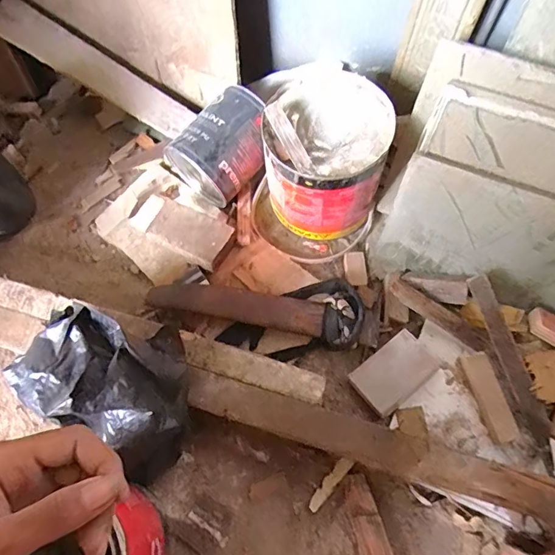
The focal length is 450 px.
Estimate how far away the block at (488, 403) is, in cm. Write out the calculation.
Edge pixels: (469, 354), (507, 443)
Actual span ≈ 11.4 cm
Apparent span = sqrt((507 - 469)^2 + (443 - 354)^2) = 97 px
Depth = focal length * actual span / apparent span = 450 * 11.4 / 97 = 52.9 cm
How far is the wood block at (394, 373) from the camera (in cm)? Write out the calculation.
Edge pixels: (363, 399), (424, 344)
Actual span ≈ 9.9 cm
Apparent span = sqrt((424 - 363)^2 + (399 - 344)^2) = 82 px
Depth = focal length * actual span / apparent span = 450 * 9.9 / 82 = 54.3 cm
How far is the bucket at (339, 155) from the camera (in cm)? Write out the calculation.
Edge pixels: (321, 64), (321, 261)
Actual span ≈ 25.0 cm
Apparent span = 261 - 64 = 197 px
Depth = focal length * actual span / apparent span = 450 * 25.0 / 197 = 57.1 cm
